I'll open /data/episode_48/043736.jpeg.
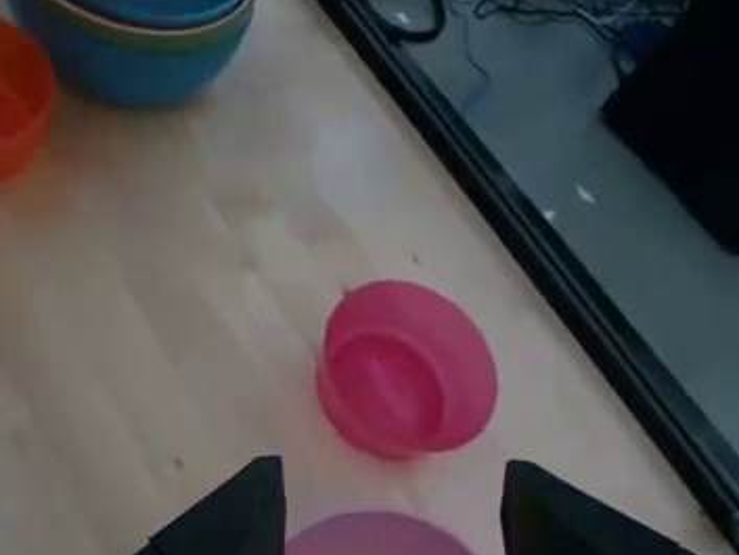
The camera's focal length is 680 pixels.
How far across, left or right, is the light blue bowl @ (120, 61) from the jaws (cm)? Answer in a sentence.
I need to move sideways to line up with the light blue bowl @ (120, 61), and the move is 14 cm to the left.
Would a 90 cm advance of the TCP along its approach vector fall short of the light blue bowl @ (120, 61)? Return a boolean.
False
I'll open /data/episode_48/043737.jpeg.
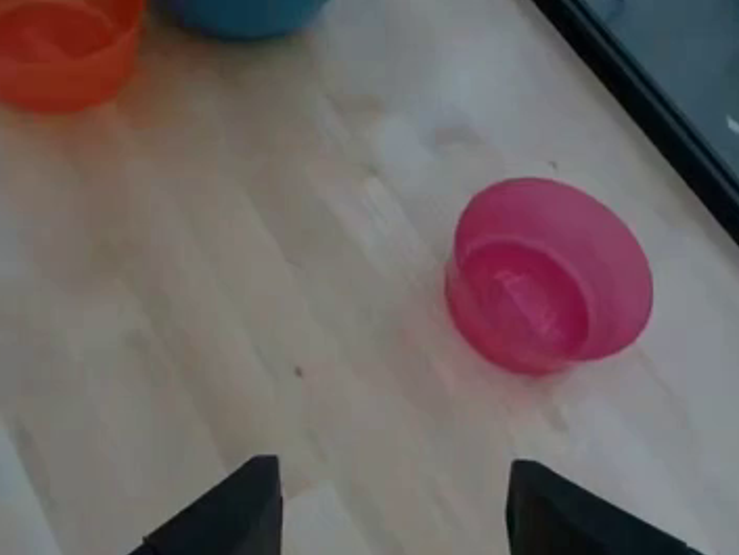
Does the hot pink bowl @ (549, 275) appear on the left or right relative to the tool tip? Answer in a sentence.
Aligning the TCP with the hot pink bowl @ (549, 275) requires a shift to the right.
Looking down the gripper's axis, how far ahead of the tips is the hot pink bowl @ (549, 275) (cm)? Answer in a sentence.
The gripper's remaining advance to be level with the hot pink bowl @ (549, 275) is 33 cm.
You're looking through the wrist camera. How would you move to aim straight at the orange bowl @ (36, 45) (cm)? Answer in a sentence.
The lateral and vertical move bringing the gripper in line with the orange bowl @ (36, 45) is 19 cm to the left and 10 cm up.
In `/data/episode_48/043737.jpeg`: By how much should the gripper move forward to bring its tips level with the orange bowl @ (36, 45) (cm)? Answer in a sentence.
Moving straight along its axis, the tool tip reaches the level of the orange bowl @ (36, 45) after 38 cm.
